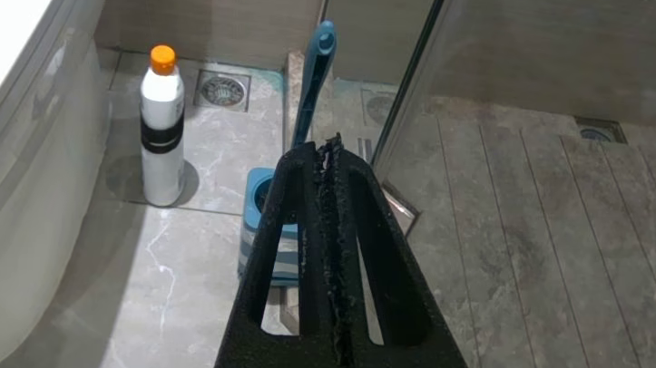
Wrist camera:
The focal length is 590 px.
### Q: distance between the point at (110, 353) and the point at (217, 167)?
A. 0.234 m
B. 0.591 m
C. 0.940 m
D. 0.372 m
D

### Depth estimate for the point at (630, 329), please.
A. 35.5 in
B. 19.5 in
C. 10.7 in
A

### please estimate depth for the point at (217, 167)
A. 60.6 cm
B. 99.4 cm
B

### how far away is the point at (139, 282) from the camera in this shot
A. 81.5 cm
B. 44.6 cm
A

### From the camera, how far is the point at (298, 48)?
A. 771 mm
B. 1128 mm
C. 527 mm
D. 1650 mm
B

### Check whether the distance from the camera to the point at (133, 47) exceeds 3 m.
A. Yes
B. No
B

